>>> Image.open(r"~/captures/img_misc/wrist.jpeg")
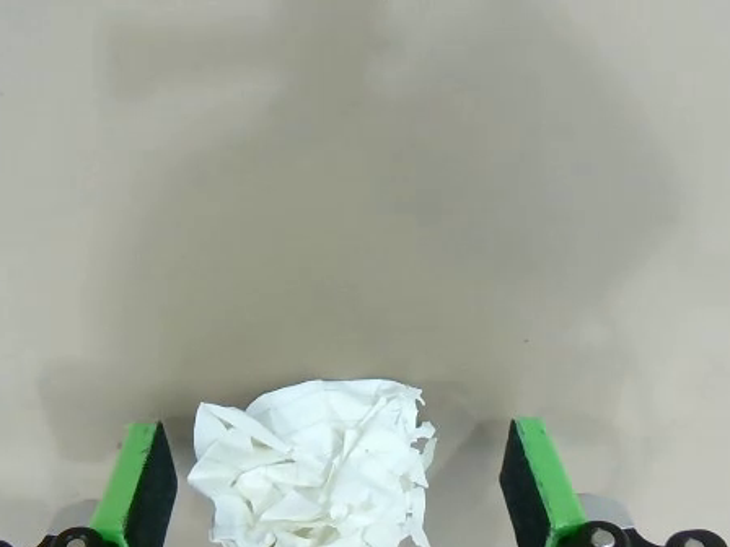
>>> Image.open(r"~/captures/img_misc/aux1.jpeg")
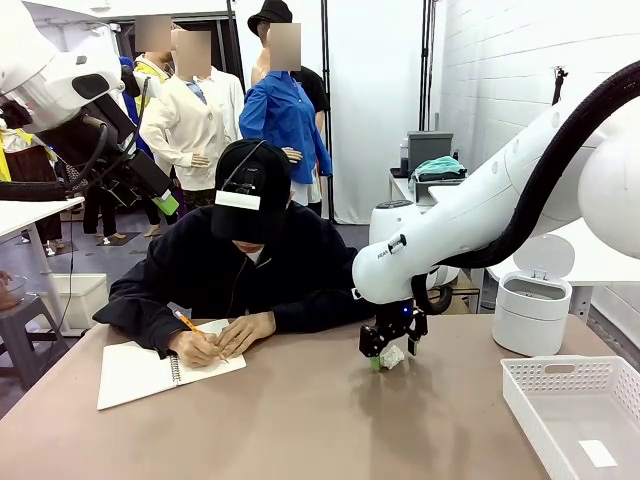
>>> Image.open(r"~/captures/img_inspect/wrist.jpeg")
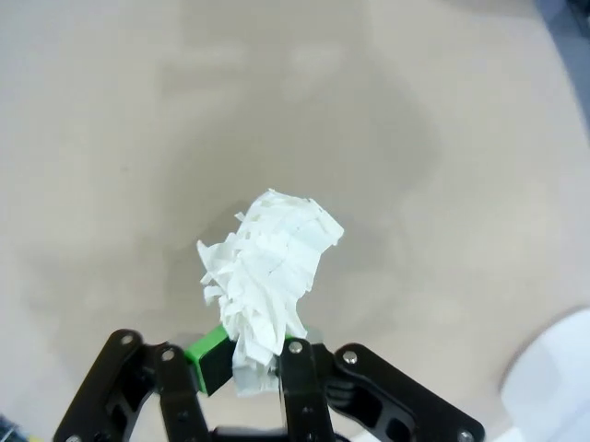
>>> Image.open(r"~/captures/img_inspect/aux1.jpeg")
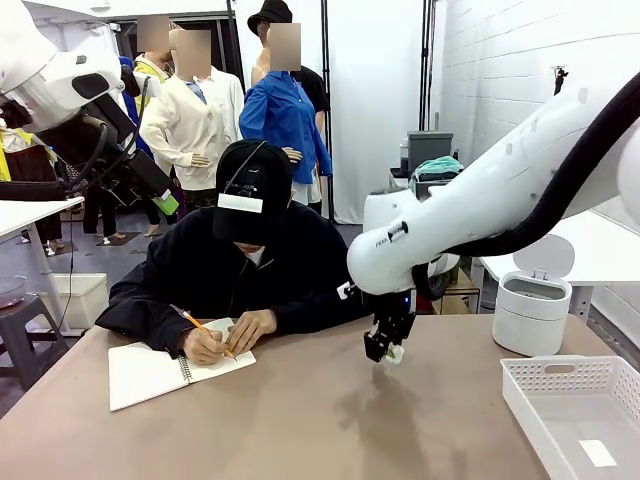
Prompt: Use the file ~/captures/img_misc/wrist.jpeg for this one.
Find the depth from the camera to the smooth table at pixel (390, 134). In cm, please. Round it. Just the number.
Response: 12

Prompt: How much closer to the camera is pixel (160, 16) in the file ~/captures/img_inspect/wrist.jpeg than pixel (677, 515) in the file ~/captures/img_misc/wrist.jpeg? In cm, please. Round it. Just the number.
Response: 6

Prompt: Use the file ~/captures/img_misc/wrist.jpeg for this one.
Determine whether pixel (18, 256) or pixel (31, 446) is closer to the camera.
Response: pixel (18, 256)

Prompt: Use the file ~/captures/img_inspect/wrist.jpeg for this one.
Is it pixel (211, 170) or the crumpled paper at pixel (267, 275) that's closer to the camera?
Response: crumpled paper at pixel (267, 275)

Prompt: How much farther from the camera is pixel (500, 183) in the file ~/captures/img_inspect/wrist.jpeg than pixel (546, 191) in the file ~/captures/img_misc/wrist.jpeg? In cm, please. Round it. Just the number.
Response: 4

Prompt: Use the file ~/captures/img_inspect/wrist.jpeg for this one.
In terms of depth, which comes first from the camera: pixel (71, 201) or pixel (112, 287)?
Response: pixel (71, 201)

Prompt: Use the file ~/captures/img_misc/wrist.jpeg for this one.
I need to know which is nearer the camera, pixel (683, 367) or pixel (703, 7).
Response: pixel (703, 7)

